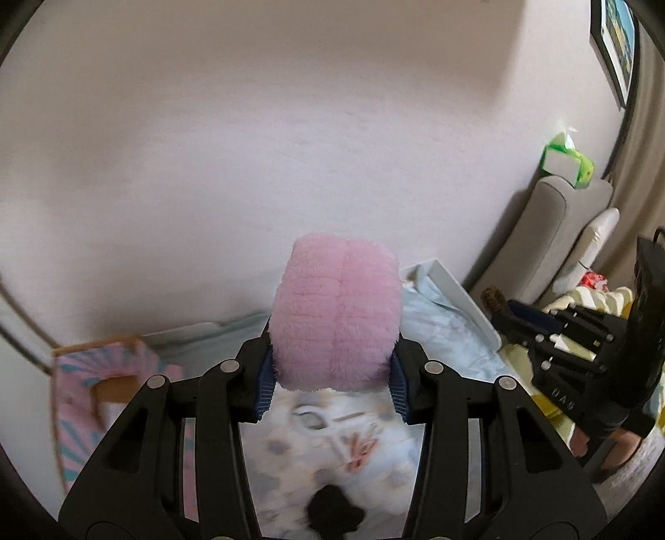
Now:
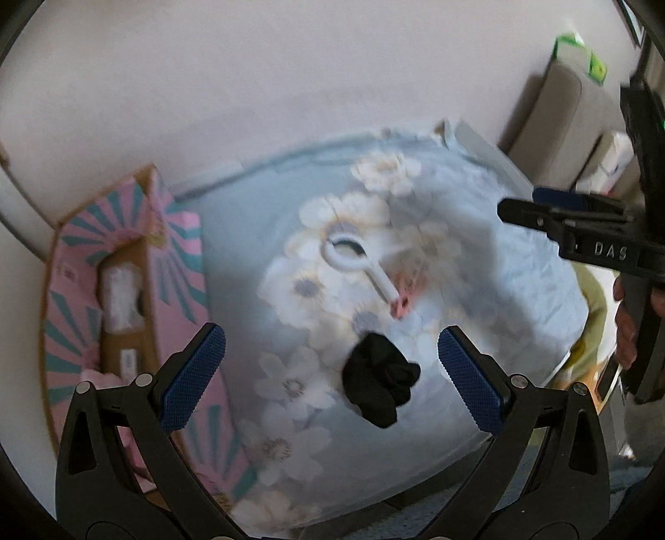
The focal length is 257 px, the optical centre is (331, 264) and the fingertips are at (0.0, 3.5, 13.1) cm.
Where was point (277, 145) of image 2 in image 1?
[249, 308]
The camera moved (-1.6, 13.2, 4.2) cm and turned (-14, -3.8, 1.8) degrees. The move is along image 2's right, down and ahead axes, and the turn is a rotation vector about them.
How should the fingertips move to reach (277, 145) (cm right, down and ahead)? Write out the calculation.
Same point in image 1: (249, 308)
Lens distortion: too large to triangulate
Depth by eye ≈ 28.1 cm
Right of the camera ≈ -6.5 cm
Down from the camera ≈ -14.4 cm
Offset = (right, down, depth) - fingertips = (-6.5, -14.4, 28.1) - (0.0, 3.5, 13.1) = (-6.5, -17.9, 15.0) cm
If I closed now, would that point be between the fingertips? no
